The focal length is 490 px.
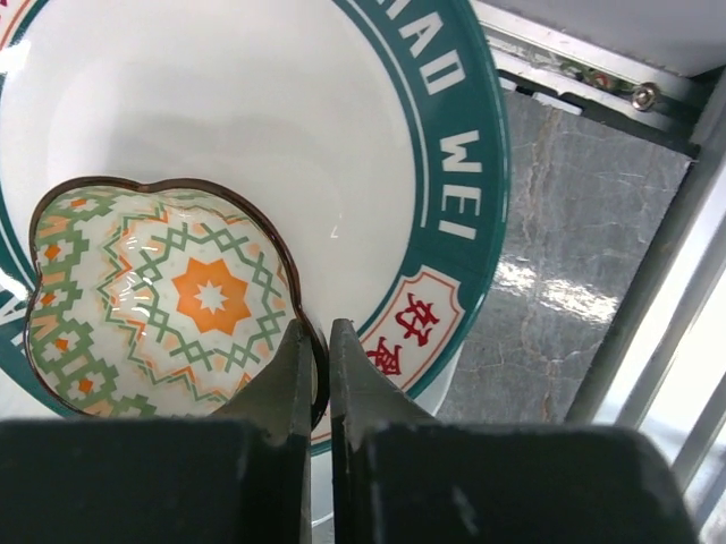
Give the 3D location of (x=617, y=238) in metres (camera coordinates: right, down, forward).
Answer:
(0.101, -0.013, 0.202)

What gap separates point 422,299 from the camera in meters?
0.161

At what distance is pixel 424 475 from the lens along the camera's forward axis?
33 mm

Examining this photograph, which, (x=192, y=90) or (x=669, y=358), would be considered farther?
(x=669, y=358)

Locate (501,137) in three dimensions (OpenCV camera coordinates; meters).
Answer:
(0.038, -0.037, 0.137)

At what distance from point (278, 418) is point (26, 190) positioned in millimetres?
153

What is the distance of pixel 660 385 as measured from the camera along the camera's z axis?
209mm

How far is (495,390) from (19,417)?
19.1 centimetres

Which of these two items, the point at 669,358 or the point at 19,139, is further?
the point at 669,358

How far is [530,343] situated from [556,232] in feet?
0.154

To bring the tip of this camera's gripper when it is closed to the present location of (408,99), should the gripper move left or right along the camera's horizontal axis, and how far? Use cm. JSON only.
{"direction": "right", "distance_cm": 2.6}

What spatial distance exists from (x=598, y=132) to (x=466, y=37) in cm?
9.2

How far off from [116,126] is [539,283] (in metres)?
0.172

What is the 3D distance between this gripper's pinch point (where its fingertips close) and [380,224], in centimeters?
4.0

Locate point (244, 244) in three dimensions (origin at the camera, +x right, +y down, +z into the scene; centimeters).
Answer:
(-3.8, -0.9, 15.5)

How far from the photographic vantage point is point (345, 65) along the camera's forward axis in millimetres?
149

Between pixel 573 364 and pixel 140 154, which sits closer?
pixel 140 154

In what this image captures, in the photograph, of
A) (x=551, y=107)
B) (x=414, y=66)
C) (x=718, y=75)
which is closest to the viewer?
(x=414, y=66)

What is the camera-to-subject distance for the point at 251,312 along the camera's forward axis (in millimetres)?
162

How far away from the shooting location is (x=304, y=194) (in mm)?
167

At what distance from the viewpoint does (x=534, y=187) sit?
0.200m

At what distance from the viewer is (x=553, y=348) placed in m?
0.209

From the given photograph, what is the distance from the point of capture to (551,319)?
207 millimetres

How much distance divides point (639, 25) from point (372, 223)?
0.469 ft

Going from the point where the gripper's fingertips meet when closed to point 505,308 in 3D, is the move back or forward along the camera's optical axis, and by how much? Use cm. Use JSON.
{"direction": "forward", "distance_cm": 5.8}

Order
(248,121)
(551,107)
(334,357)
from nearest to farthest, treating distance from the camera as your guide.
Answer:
1. (334,357)
2. (248,121)
3. (551,107)

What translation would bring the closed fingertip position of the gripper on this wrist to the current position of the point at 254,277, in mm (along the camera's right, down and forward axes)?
(-23, -16, 10)
